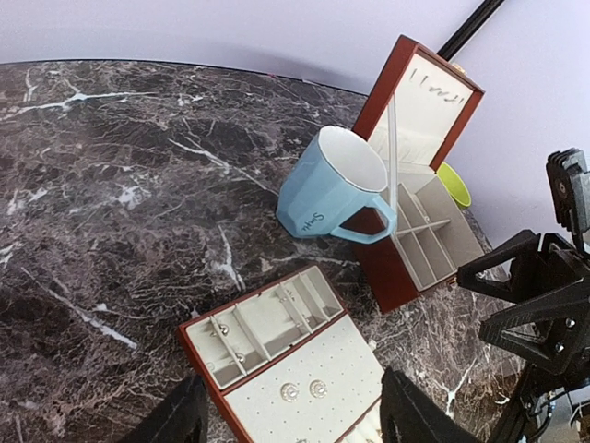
To avoid the blue mug located at 338,177, the gripper should sidestep left.
Given the location of the blue mug located at 338,177, the move that brings the box located at 288,366 there in camera terms is 0.043 m right, 0.156 m up and 0.022 m forward.
